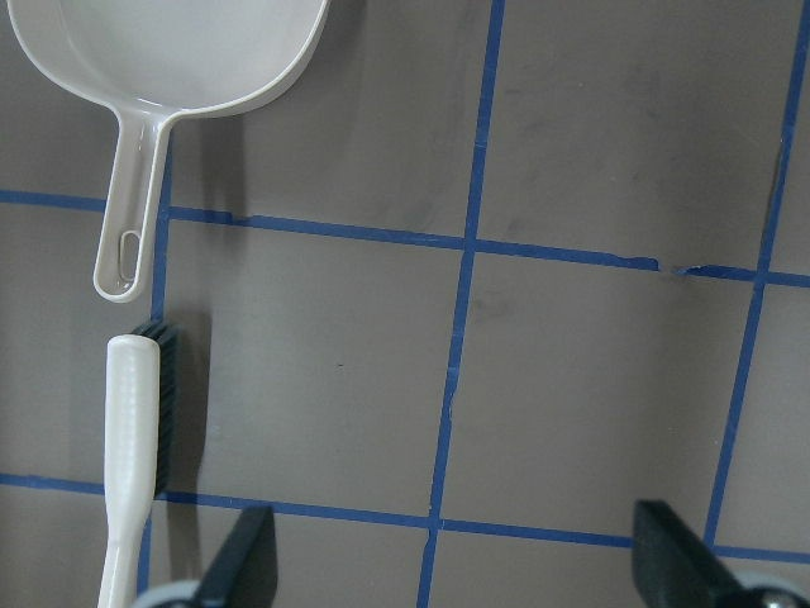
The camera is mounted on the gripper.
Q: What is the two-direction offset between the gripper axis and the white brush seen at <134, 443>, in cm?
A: 21.6 left, then 7.1 down
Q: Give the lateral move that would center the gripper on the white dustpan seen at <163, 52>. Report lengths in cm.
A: 20.0 left
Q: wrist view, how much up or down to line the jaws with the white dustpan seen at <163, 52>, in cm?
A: 22.3 up
